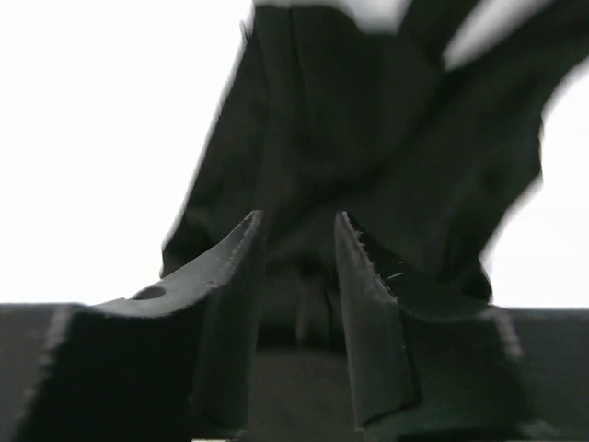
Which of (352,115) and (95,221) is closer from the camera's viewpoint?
(352,115)

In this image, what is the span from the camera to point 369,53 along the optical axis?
0.18 meters

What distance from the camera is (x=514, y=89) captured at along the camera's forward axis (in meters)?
0.17

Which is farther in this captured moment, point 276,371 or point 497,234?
point 276,371

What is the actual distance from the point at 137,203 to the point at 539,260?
25.8cm

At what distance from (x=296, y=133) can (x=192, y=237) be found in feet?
0.33

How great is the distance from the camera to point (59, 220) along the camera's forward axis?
264mm

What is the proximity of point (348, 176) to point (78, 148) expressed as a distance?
0.19 m

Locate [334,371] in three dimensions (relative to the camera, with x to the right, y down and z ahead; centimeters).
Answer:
(2.8, 9.7, 24.8)

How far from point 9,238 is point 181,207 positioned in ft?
0.55

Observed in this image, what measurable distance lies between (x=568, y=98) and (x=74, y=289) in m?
0.36

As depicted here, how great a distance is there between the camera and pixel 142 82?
0.22 metres

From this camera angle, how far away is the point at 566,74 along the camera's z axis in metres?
0.16

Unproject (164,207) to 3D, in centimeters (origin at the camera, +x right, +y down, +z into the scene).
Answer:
(-9.0, -1.8, 23.8)

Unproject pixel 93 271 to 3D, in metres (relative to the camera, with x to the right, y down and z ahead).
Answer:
(-0.160, 0.028, 0.272)

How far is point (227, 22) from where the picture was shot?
0.19 meters

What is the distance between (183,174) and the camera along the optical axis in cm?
22.7

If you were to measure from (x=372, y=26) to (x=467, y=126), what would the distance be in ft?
0.23

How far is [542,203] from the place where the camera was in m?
0.18

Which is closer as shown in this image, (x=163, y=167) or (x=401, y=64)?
(x=401, y=64)

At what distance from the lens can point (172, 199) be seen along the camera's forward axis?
0.23 metres
